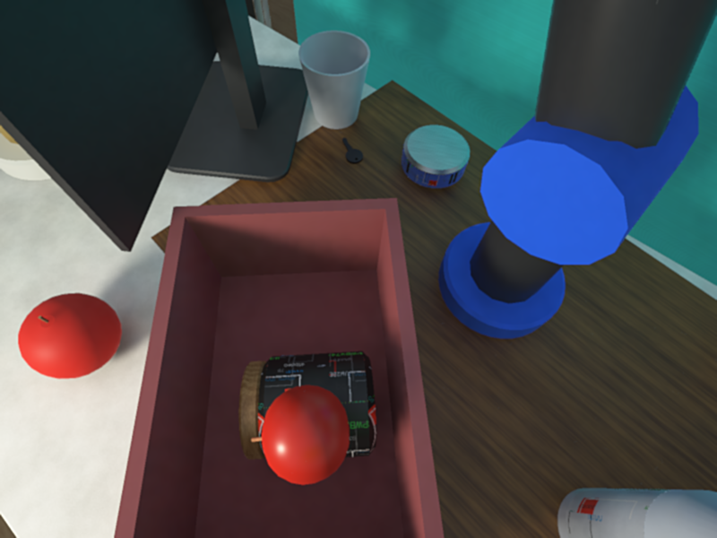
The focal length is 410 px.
> I'm wondering how far the monitor at <139, 97> is from the cup at <334, 90>. Measure in inches.
9.7 inches
> How far apart, point to point, are the key at <352, 153> and the can at <435, 156>? Measure in inches.
4.4 inches
> In this image, which is closer: the monitor at <139, 97> or the cup at <334, 90>?
the monitor
> depth of the can at <435, 156>
Measure in inches.
20.1 inches
> Estimate the depth separation of the key at <352, 153> relative to the spot at <142, 307>. Measure in inches.
4.2 inches
> Of the spot at <207, 56> and the spot at <640, 494>, is the latter farther from the camera?
no
